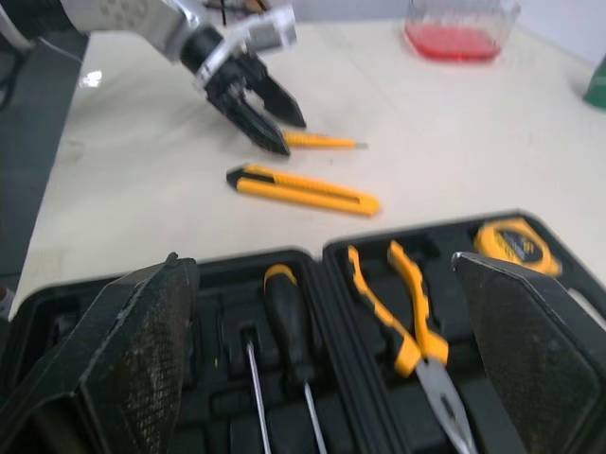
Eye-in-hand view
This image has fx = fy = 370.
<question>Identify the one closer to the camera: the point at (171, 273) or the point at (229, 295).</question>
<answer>The point at (171, 273).</answer>
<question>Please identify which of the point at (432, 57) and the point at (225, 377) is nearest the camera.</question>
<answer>The point at (225, 377).</answer>
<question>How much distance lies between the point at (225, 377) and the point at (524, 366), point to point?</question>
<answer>18.6 cm.</answer>
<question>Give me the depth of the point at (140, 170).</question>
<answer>36.2 cm.</answer>
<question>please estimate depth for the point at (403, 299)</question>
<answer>25.6 cm.</answer>
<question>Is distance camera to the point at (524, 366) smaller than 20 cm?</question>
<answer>Yep.</answer>
